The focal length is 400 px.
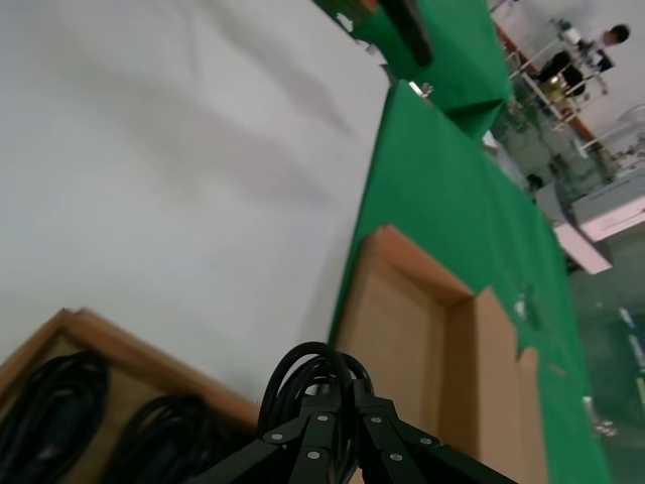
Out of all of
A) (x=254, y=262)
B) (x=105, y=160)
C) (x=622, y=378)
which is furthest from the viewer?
(x=622, y=378)

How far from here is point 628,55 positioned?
15.607 ft

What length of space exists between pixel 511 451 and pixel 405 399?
17.1 centimetres

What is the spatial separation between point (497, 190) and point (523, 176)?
3.043 m

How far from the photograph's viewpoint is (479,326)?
0.533 meters

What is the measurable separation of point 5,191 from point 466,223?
2.270ft

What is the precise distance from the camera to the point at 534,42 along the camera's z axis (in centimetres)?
501.9

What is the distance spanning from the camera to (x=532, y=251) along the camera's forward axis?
2.931 ft

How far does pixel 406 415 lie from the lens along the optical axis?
45.0 centimetres

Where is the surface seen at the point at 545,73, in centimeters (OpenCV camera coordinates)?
(278.7, -216.3, 492.5)

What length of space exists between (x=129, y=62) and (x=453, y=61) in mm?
1155

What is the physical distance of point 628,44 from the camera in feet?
15.413

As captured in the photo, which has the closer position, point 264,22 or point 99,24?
point 99,24

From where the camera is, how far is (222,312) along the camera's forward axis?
363 millimetres

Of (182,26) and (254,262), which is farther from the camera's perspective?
(182,26)

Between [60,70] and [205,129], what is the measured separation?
0.471ft

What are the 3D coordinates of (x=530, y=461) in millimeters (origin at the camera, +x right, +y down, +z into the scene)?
(287, 302, 544)

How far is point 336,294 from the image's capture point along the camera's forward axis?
1.519 ft

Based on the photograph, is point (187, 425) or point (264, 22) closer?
point (187, 425)

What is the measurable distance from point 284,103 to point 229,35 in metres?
0.125

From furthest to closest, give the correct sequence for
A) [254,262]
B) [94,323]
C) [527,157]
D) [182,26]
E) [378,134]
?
[527,157], [378,134], [182,26], [254,262], [94,323]

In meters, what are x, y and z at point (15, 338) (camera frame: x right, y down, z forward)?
(-0.206, 0.062, 0.260)

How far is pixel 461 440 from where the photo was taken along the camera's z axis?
1.442 ft
